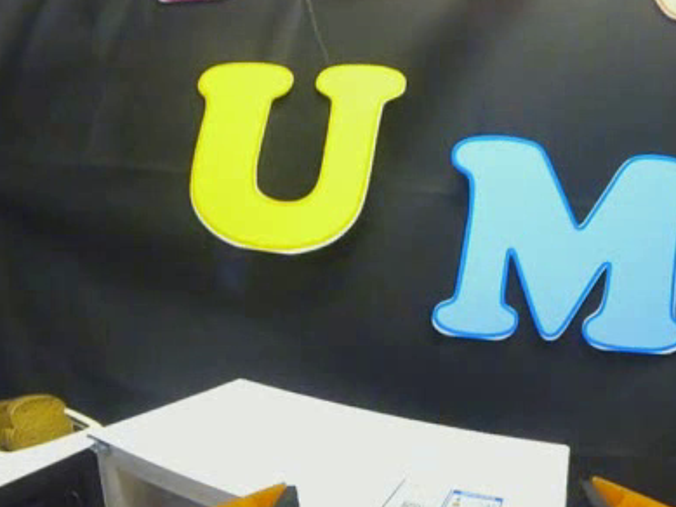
[request] As seen in the photo, which lies farther from the camera: the spot at (x=96, y=228) or the spot at (x=605, y=400)?
(A) the spot at (x=605, y=400)
(B) the spot at (x=96, y=228)
[reply] (B) the spot at (x=96, y=228)
[request] As seen in the photo, which lies farther from the camera: the spot at (x=23, y=4) or the spot at (x=558, y=146)?
(A) the spot at (x=23, y=4)
(B) the spot at (x=558, y=146)
[reply] (A) the spot at (x=23, y=4)
[request] As seen in the photo, which lies farther from the camera: the spot at (x=11, y=98) or the spot at (x=404, y=144)?
(A) the spot at (x=404, y=144)
(B) the spot at (x=11, y=98)
[reply] (B) the spot at (x=11, y=98)
[request] If you measured straight from the spot at (x=211, y=327) to the spot at (x=23, y=4) with a ruler, what would you get?
(A) 47 cm
(B) 83 cm
[reply] (B) 83 cm
[request] distance camera the spot at (x=211, y=327)
(A) 734 cm
(B) 356 cm
(C) 84 cm
(D) 173 cm
[reply] (C) 84 cm
[request] how far between the spot at (x=404, y=144) and the spot at (x=96, y=228)
(A) 442 cm
(B) 51 cm
(C) 216 cm
(D) 105 cm
[reply] (B) 51 cm
